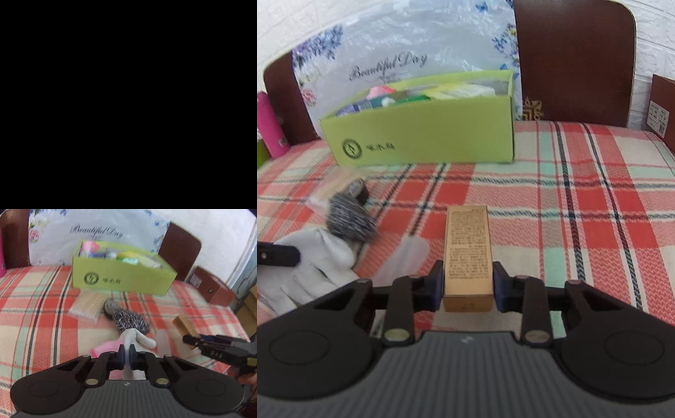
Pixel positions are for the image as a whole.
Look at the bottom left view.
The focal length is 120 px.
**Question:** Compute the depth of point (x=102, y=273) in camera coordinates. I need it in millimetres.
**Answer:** Approx. 265 millimetres.

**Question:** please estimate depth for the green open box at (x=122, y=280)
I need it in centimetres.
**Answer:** Approx. 29.1 centimetres.

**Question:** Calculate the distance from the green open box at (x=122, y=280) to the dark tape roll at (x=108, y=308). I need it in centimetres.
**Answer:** Approx. 9.3 centimetres.

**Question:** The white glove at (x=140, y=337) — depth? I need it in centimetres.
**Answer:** Approx. 16.2 centimetres.

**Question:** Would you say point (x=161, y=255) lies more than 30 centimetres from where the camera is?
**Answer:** Yes.

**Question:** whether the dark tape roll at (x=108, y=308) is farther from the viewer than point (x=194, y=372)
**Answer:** Yes.

